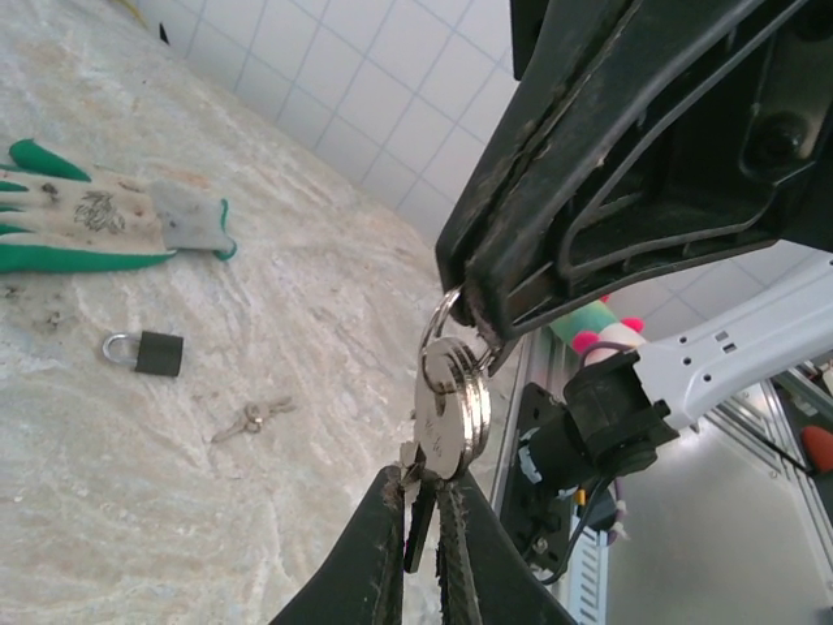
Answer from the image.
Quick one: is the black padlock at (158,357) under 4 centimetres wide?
Yep.

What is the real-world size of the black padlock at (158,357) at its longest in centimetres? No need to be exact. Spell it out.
Five centimetres.

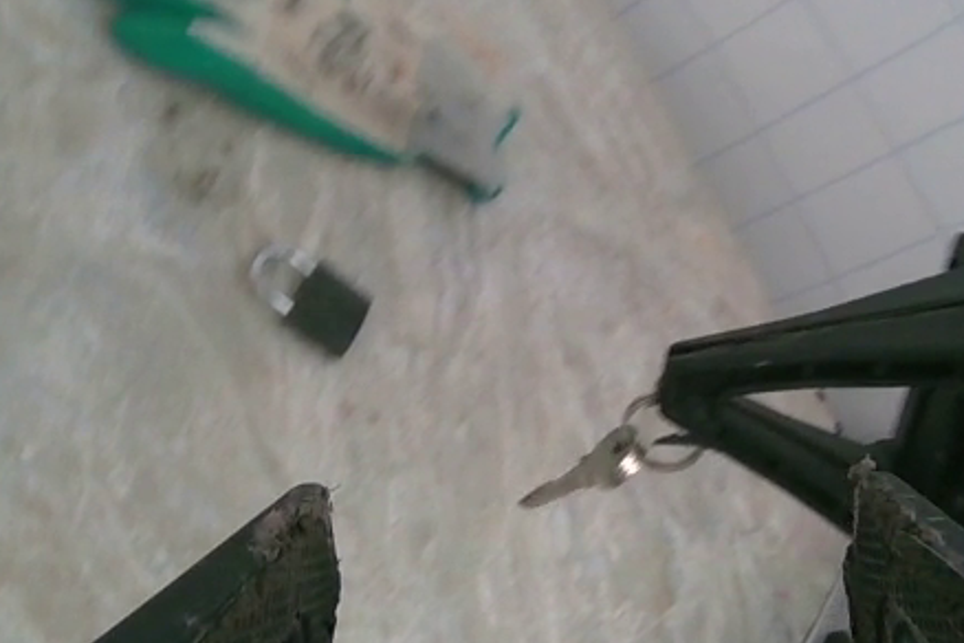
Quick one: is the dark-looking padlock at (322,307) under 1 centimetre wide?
Nope.

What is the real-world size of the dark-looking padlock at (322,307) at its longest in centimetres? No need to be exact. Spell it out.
Five centimetres.

